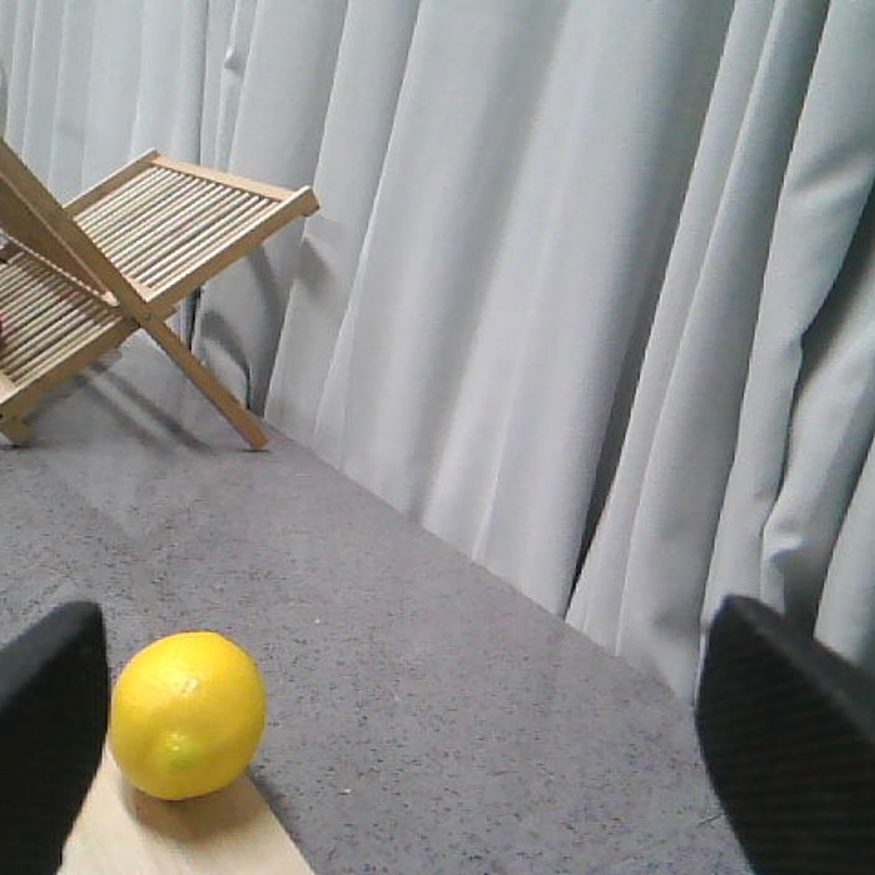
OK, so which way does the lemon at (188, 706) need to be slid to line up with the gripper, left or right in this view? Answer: right
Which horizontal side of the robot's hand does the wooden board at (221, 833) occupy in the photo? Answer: left
